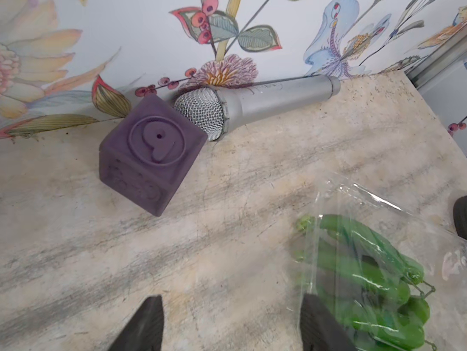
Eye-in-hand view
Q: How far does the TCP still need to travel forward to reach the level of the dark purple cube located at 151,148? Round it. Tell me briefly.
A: About 11 centimeters, forward only.
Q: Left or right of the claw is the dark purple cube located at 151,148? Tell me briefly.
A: Left.
